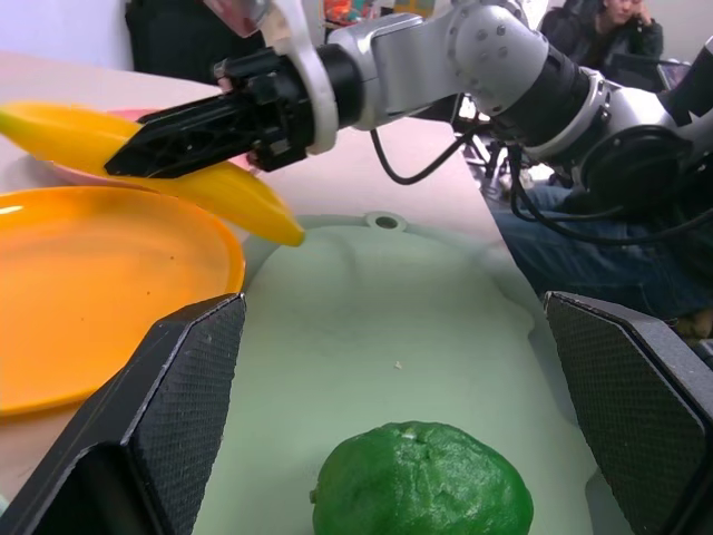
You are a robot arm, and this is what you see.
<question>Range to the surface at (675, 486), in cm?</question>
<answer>Roughly 6.1 centimeters</answer>
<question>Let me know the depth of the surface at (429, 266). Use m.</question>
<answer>Roughly 0.320 meters</answer>
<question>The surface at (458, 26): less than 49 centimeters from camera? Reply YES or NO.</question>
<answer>YES</answer>
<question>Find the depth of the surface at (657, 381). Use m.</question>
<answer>Roughly 0.065 meters</answer>
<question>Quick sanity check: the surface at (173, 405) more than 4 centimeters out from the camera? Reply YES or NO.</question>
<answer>YES</answer>
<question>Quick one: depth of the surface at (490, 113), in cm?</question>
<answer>Roughly 27.2 centimeters</answer>
